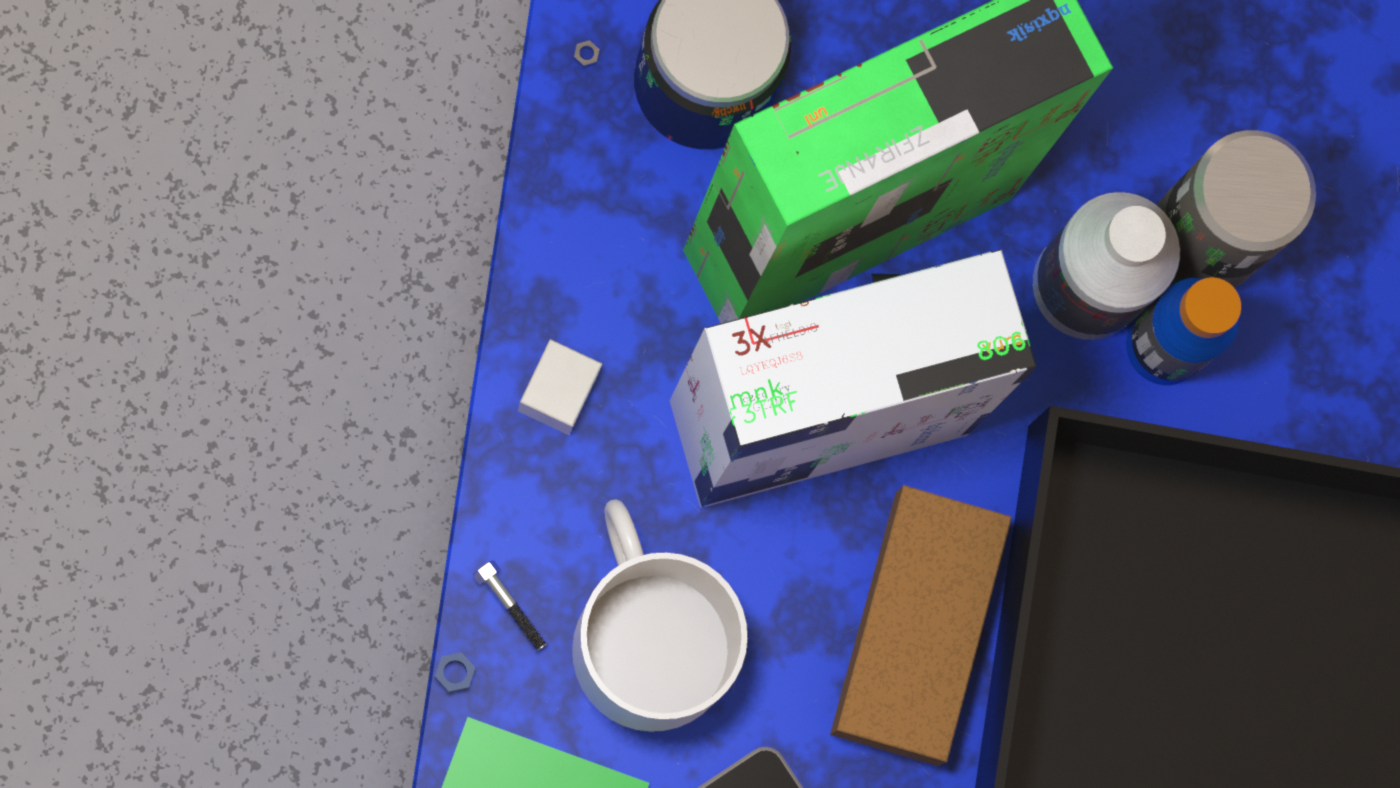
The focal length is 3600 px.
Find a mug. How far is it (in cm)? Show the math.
Location: (657, 635)
Opposite edges: (638, 729), (681, 555)
Apparent size = sqrt((681 - 638)**2 + (729 - 555)**2) = 179 px
True size ~ 9.4 cm
Depth = focal length * true size / apparent size = 3600 * 9.4 / 179 = 189.1 cm
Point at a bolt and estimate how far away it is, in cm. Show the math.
Location: (508, 601)
Opposite edges: (482, 566), (542, 647)
Apparent size = sqrt((542 - 482)**2 + (647 - 566)**2) = 101 px
True size ~ 5.5 cm
Depth = focal length * true size / apparent size = 3600 * 5.5 / 101 = 196.0 cm
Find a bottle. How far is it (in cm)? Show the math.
Location: (1106, 266)
Opposite edges: (1064, 225), (1146, 307)
Apparent size = sqrt((1146 - 1064)**2 + (307 - 225)**2) = 116 px
True size ~ 6.2 cm
Depth = focal length * true size / apparent size = 3600 * 6.2 / 116 = 192.4 cm
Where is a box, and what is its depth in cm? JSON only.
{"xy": [890, 153], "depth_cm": 172.5}
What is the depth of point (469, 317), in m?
2.614
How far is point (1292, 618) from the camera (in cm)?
199.2
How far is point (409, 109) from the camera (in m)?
2.637
